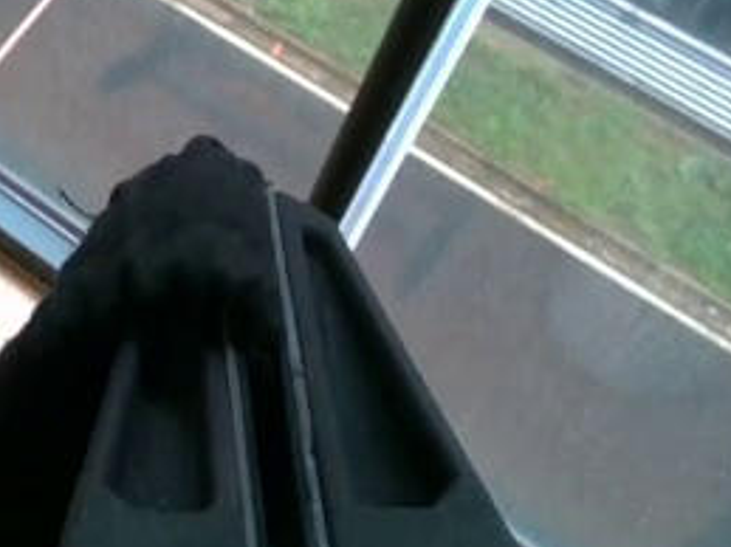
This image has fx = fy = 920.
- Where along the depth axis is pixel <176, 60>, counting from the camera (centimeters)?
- 123.4 cm.
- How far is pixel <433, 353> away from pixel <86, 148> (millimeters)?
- 627 mm.
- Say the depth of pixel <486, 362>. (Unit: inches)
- 49.7 in.
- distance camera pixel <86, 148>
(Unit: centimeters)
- 141.5 cm.
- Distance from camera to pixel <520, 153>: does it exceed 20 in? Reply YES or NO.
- YES.
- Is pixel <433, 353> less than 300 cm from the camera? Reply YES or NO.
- YES.
